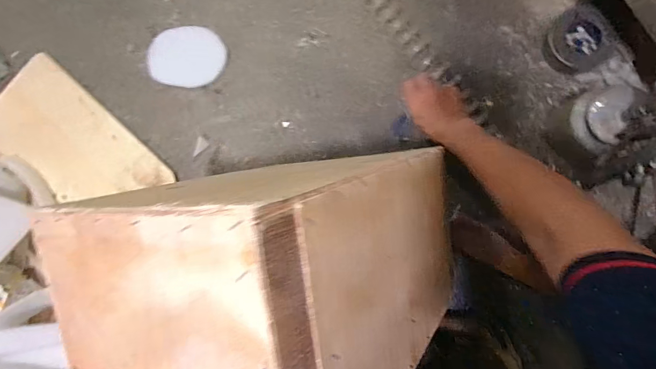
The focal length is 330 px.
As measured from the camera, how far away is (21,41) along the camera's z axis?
2.538 feet

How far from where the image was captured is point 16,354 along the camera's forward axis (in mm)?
521

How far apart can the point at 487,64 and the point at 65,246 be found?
0.67 m

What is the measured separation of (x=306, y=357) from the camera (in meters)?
0.17

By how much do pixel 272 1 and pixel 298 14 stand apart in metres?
0.07

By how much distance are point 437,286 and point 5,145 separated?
90.8 centimetres

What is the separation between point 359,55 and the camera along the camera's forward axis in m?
0.64

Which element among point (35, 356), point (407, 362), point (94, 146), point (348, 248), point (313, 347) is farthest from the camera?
point (94, 146)

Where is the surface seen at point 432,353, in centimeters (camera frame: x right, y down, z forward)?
(17.4, 27.9, 53.7)

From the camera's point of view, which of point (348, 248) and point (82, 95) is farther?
point (82, 95)

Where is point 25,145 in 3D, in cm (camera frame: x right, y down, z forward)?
(-63.7, -8.2, 70.5)

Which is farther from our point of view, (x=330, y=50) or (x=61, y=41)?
(x=61, y=41)

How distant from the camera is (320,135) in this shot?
0.65 m

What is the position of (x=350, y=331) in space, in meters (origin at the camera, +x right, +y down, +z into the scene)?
(0.014, 0.095, 0.210)

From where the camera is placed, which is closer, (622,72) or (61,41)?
(622,72)

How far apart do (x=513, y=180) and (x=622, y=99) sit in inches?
10.46

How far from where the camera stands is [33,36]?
2.518 feet

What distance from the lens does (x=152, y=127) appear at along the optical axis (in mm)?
692

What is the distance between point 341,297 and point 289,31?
23.82 inches

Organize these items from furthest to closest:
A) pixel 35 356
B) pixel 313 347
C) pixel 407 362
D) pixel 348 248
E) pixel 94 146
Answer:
pixel 94 146
pixel 35 356
pixel 407 362
pixel 348 248
pixel 313 347

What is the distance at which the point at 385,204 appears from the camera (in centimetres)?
26.5

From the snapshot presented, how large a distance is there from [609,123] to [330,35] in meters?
0.48

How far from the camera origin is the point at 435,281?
0.38 metres
